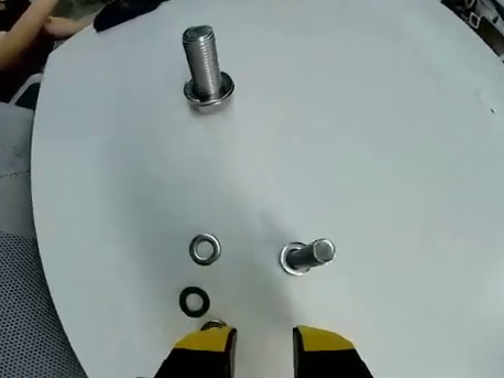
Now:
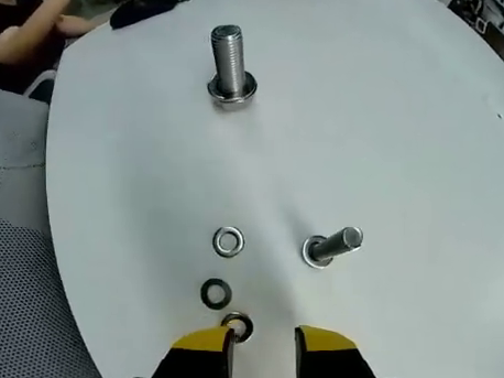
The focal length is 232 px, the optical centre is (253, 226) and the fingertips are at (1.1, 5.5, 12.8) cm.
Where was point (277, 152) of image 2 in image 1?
[255, 155]
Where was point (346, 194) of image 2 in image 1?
[327, 196]
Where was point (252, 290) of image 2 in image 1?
[230, 297]
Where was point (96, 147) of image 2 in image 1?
[78, 152]
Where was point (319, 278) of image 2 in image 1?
[299, 284]
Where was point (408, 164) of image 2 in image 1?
[397, 161]
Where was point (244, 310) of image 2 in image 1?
[223, 318]
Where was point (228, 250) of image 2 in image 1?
[205, 258]
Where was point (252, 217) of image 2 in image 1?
[229, 223]
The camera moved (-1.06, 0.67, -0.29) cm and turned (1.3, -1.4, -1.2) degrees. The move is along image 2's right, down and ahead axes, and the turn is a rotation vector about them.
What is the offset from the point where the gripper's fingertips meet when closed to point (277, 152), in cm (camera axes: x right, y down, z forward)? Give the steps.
Same point in image 1: (255, 155)
Lens distortion: small
Corrected for the turn = (255, 155) rotated by (-1.3, 1.4, 1.2) degrees = (262, 161)
Disparity in x = 262 - 277 = -15 px
Pixels from centre = 262 - 253 = 9 px
Depth = (focal length * move right - pixels from centre * move ahead) / disparity = (232 * (-1.06) - 9 * (-0.29)) / (-15) = (-245.92 - (-2.61)) / (-15) = -243.31 / (-15) = 16.2 cm
Right of the camera: about 1.7 cm
Down from the camera: about -5.4 cm
Offset = (right, down, depth) - fingertips = (1.7, -5.4, 16.2) - (1.1, 5.5, 12.8) = (0.6, -10.9, 3.4) cm
Would closing now pinch that exact spot? no
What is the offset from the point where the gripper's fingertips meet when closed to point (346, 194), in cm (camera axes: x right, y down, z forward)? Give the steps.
Same point in image 1: (327, 196)
Lens distortion: too large to triangulate
Depth: about 14.6 cm
Right of the camera: about 6.2 cm
Down from the camera: about -2.1 cm
Offset = (right, down, depth) - fingertips = (6.2, -2.1, 14.6) - (1.1, 5.5, 12.8) = (5.1, -7.6, 1.8) cm
Would closing now pinch that exact spot? no
